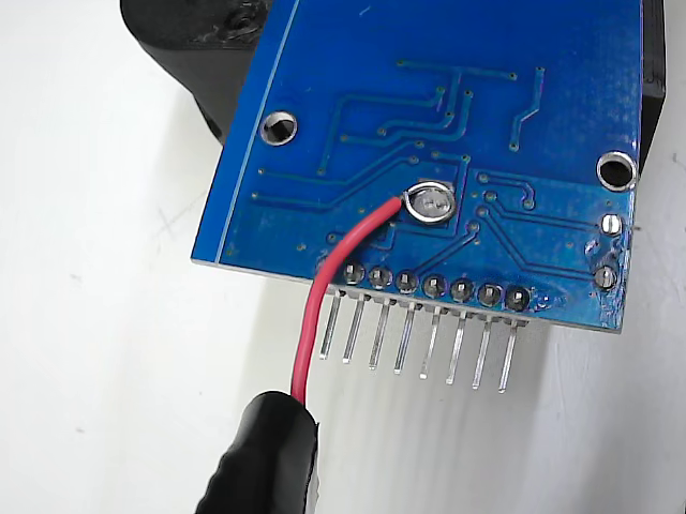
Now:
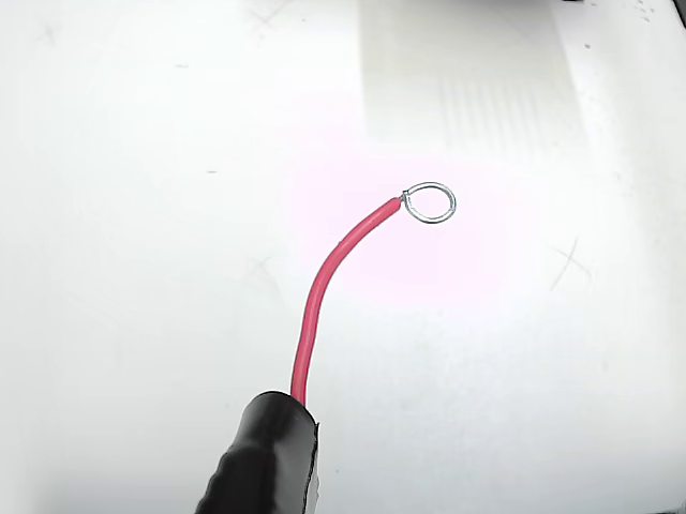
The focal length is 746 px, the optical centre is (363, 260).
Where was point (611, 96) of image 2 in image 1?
[596, 408]
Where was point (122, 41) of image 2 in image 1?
[36, 220]
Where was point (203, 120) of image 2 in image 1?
[83, 360]
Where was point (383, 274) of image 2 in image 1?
out of view
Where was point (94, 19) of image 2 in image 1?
[20, 179]
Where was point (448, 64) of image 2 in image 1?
[363, 335]
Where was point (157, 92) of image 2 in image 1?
[51, 308]
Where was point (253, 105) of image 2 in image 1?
[131, 353]
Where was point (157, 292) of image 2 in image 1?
out of view
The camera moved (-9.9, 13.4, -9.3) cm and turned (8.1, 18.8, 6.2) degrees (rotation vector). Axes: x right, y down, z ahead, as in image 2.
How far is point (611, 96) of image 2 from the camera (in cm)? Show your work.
Match in image 1: (596, 408)
Lens distortion: too large to triangulate
Estimated depth: about 28.9 cm
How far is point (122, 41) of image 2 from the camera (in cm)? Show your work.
Match in image 1: (36, 220)
Lens distortion: too large to triangulate
Estimated depth: about 30.0 cm
